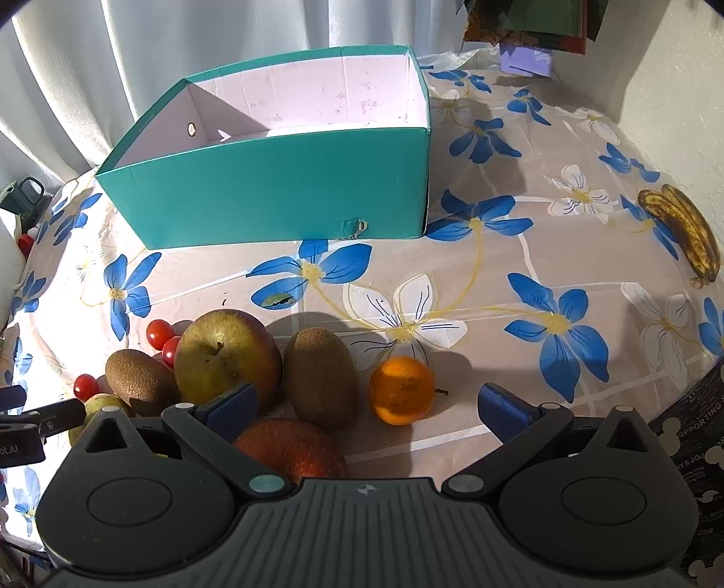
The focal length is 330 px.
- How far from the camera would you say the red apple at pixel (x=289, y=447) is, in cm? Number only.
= 15.7
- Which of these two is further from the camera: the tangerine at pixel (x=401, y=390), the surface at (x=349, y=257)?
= surface at (x=349, y=257)
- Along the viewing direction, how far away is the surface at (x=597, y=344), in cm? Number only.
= 22.5
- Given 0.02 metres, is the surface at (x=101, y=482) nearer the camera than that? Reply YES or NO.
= NO
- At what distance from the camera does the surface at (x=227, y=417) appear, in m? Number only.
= 0.102
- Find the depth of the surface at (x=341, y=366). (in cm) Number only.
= 20.3
